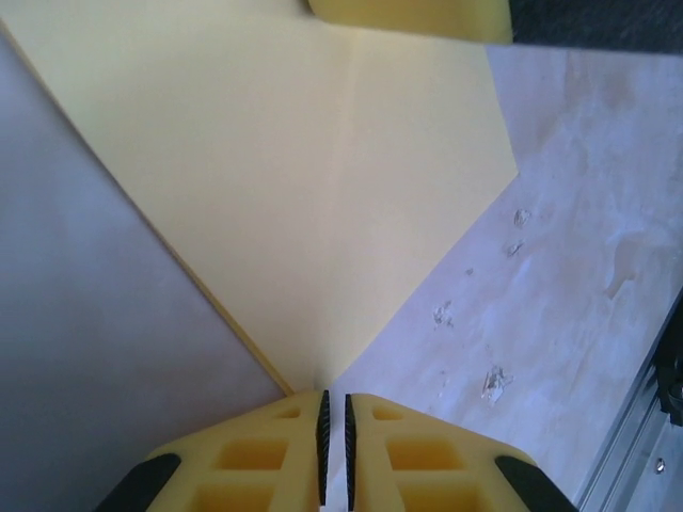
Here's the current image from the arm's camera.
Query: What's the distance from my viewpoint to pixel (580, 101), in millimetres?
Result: 153 mm
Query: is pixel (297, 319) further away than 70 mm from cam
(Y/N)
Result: Y
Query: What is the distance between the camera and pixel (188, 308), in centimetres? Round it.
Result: 7 cm
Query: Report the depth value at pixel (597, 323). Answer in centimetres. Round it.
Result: 19 cm
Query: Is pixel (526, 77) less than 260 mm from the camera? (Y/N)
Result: Y
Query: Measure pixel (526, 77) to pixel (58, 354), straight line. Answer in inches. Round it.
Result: 6 in
